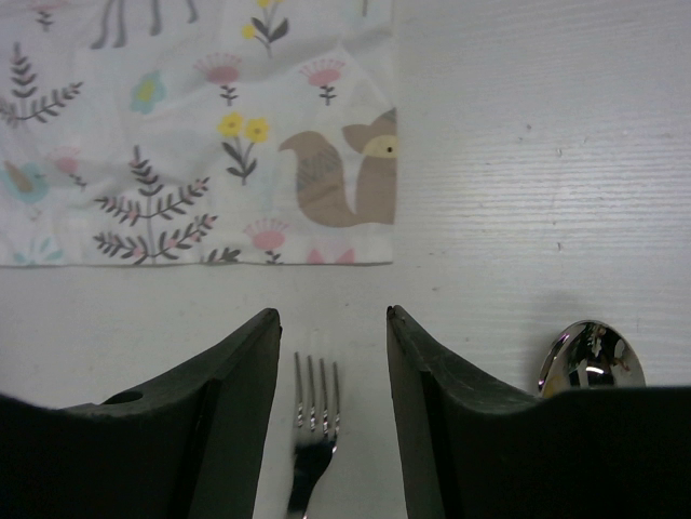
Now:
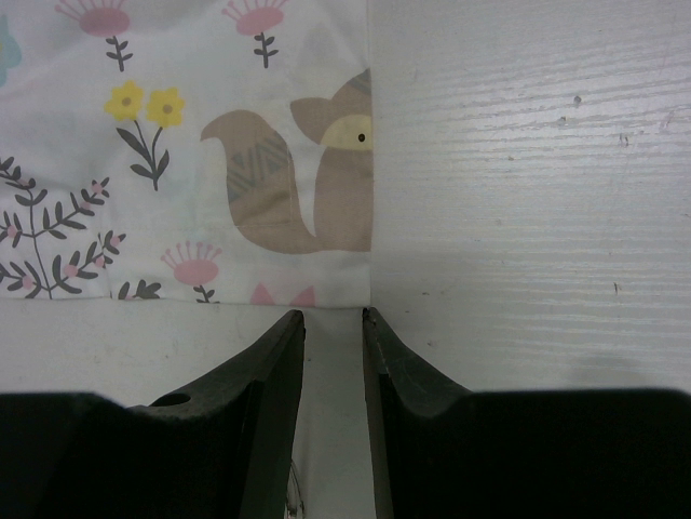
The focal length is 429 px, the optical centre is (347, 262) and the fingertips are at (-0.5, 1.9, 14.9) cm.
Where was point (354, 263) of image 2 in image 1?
[382, 232]
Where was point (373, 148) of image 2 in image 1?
[397, 157]
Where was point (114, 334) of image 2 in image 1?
[199, 290]
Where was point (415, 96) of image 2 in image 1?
[425, 125]
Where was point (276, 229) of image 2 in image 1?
[328, 210]
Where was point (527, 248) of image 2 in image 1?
[500, 221]
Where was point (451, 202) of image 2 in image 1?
[449, 192]
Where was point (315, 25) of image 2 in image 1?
[361, 80]
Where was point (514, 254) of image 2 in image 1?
[491, 225]
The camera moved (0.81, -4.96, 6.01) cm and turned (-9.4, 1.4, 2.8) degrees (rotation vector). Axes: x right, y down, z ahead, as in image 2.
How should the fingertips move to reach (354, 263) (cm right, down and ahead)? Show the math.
Same point in image 1: (382, 232)
Lens distortion: small
Corrected for the turn = (382, 232) rotated by (9.4, -1.4, -2.8) degrees = (369, 158)
Disparity in y = 158 - 263 = -105 px
Pixels from centre = 158 - 262 = -104 px
Depth = (focal length * move down - pixels from centre * move ahead) / disparity = (429 * (-4.96) - (-104) * 6.01) / (-105) = (-2127.84 - (-625.04)) / (-105) = -1502.8 / (-105) = 14.3 cm
Right of the camera = (x - centre x) * depth / focal length = (354 - 347) * 14.3 / 429 = 0.2 cm
Down from the camera = (y - centre y) * depth / focal length = (263 - 262) * 14.3 / 429 = 0.0 cm
From the fingertips = (right, down, depth) - fingertips = (0.2, 0.0, 14.3) - (-0.5, 1.9, 14.9) = (0.7, -1.9, -0.6) cm
Between the fingers? maybe
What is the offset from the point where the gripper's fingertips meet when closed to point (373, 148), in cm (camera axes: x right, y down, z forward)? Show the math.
Same point in image 1: (397, 157)
Lens distortion: small
Corrected for the turn = (397, 157) rotated by (9.4, -1.4, -2.8) degrees = (382, 77)
Disparity in y = 77 - 148 = -71 px
Pixels from centre = 77 - 262 = -185 px
Depth = (focal length * move down - pixels from centre * move ahead) / disparity = (429 * (-4.96) - (-185) * 6.01) / (-71) = (-2127.84 - (-1111.85)) / (-71) = -1015.99 / (-71) = 14.3 cm
Right of the camera = (x - centre x) * depth / focal length = (373 - 347) * 14.3 / 429 = 0.9 cm
Down from the camera = (y - centre y) * depth / focal length = (148 - 262) * 14.3 / 429 = -3.8 cm
From the fingertips = (right, down, depth) - fingertips = (0.9, -3.8, 14.3) - (-0.5, 1.9, 14.9) = (1.4, -5.7, -0.6) cm
Between the fingers? no
